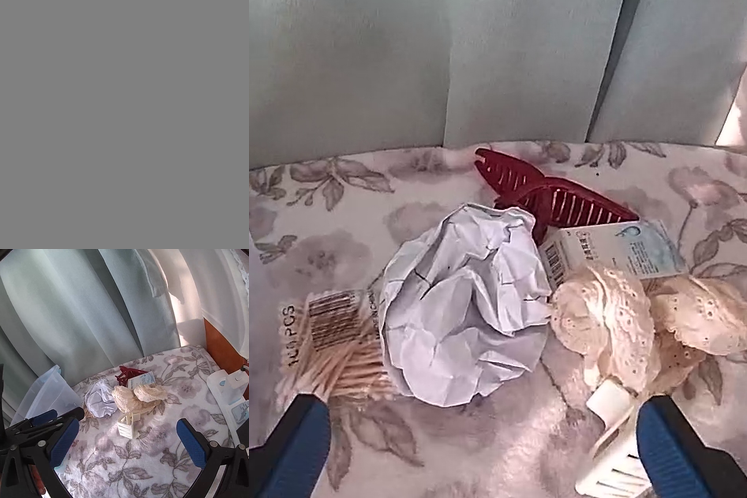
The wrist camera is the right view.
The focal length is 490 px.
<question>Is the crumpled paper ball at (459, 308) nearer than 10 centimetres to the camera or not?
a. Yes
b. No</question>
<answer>b</answer>
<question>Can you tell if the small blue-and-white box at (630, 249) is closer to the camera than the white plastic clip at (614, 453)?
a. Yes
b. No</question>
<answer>b</answer>
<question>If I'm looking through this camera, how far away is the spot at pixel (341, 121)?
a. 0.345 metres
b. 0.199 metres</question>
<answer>a</answer>
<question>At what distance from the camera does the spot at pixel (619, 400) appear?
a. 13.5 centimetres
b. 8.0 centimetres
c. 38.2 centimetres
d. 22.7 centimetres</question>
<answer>d</answer>
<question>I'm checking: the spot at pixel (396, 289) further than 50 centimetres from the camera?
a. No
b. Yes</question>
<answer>a</answer>
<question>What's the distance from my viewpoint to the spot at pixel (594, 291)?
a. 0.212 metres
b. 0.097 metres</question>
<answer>a</answer>
